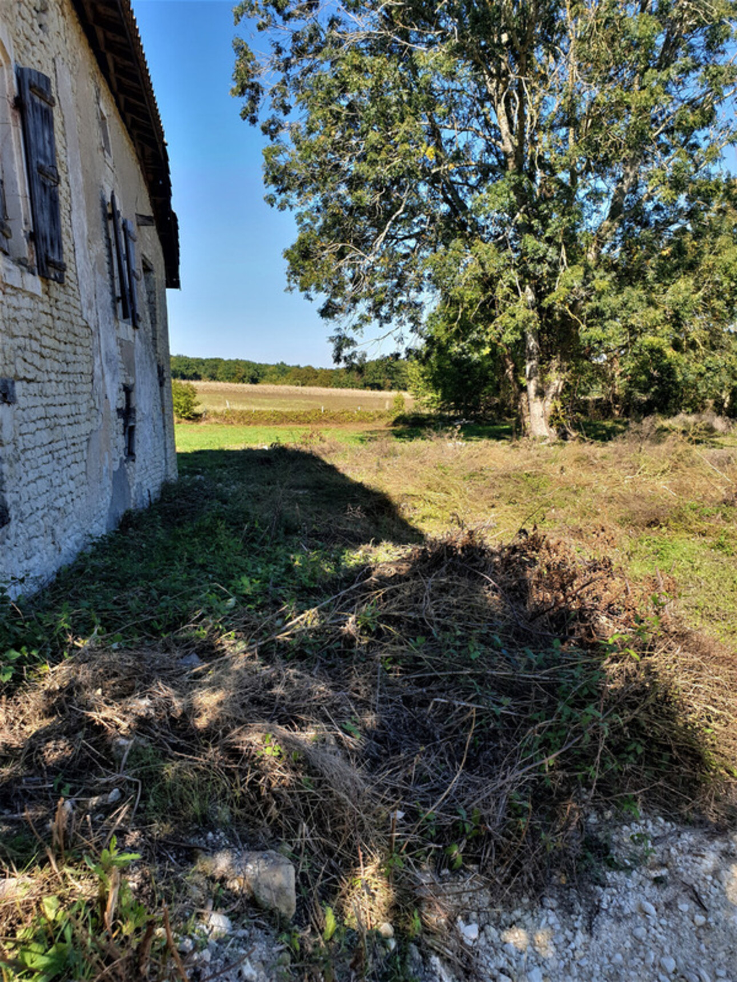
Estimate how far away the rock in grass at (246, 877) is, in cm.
227.3
